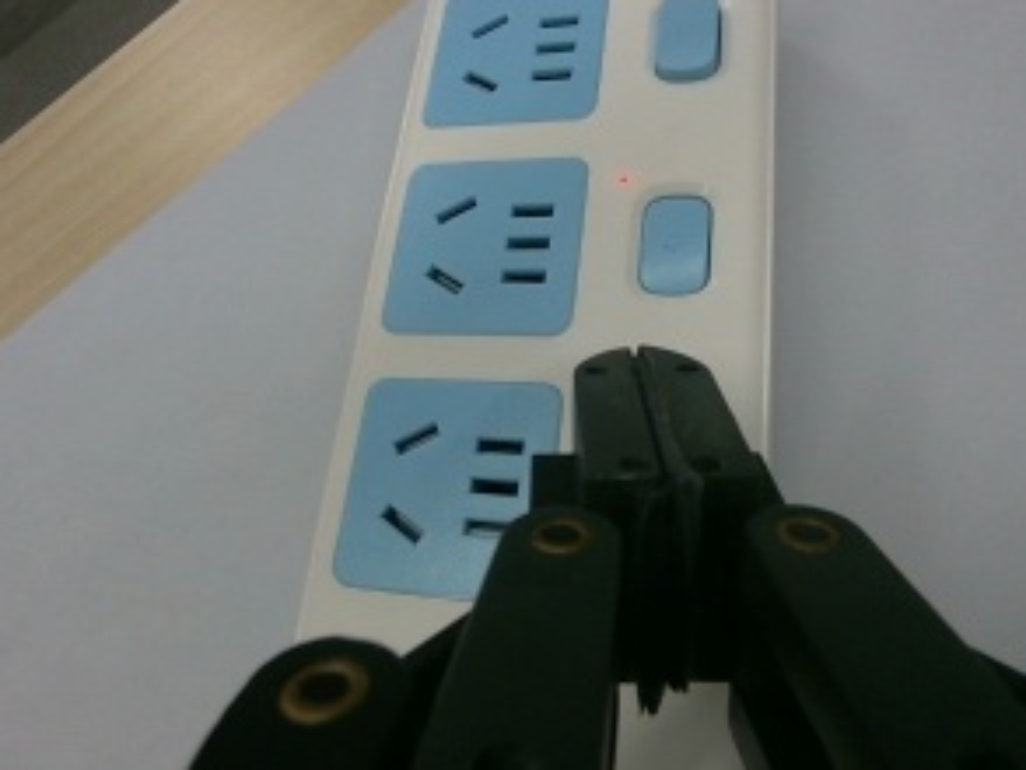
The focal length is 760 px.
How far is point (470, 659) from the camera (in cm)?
5.7
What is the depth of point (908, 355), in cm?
14.6
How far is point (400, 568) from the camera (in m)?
0.117
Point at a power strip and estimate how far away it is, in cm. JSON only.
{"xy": [576, 229], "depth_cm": 13.1}
